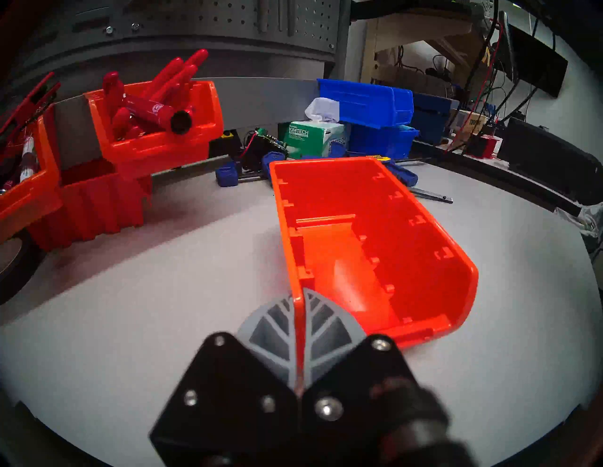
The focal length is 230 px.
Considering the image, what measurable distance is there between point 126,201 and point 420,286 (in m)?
0.301

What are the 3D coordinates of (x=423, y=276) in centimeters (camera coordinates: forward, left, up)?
(15.4, -8.6, -2.9)

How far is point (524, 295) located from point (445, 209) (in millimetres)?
178

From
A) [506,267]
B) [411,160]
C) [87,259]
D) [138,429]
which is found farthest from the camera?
[411,160]

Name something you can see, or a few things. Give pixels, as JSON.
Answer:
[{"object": "storage box", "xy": [374, 235]}]

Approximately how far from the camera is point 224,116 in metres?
0.351

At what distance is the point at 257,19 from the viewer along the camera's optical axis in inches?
12.99

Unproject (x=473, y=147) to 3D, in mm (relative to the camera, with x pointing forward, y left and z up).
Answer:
(609, -513, 259)

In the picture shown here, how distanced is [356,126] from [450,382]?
48.9cm

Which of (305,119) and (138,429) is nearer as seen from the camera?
(138,429)

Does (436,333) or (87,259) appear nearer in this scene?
(436,333)

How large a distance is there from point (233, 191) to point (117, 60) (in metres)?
0.245

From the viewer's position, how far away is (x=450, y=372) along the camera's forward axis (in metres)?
0.140

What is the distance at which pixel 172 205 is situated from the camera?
30.6 centimetres

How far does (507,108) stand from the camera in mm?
1397

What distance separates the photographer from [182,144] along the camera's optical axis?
0.182m

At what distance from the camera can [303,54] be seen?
1.438ft

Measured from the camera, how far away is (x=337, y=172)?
0.767ft
